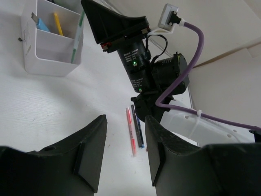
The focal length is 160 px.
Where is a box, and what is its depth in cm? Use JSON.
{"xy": [49, 61], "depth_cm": 30.5}
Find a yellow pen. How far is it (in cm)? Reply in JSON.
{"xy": [58, 23], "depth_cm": 32.5}
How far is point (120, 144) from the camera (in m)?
0.458
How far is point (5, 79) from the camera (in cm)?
30.6
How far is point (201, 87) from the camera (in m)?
0.978
